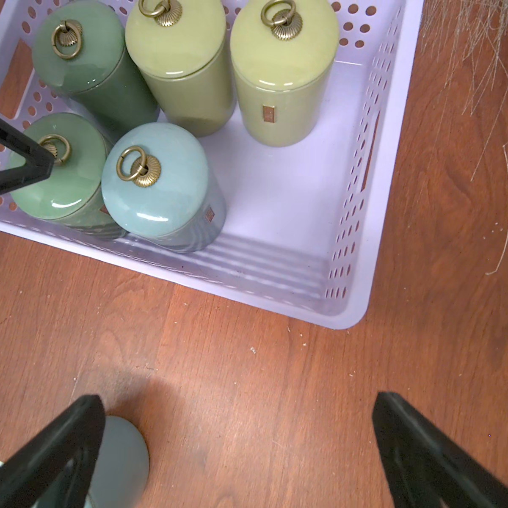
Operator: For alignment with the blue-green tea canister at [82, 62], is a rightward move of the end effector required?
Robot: Nope.
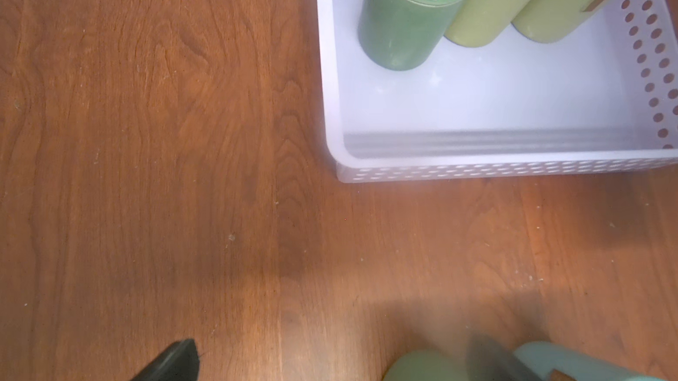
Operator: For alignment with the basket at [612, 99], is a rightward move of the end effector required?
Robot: Yep.
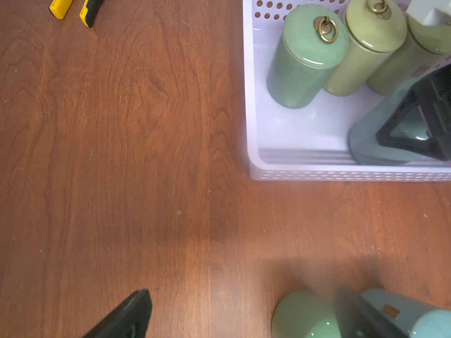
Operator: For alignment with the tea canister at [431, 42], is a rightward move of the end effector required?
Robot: Yep.
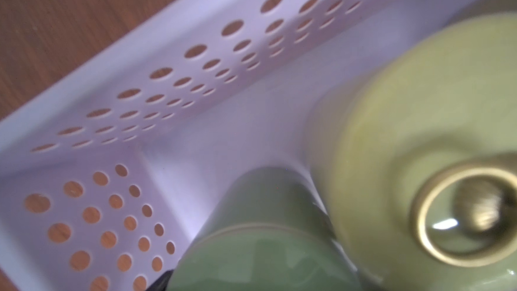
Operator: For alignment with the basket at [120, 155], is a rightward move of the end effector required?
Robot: Nope.
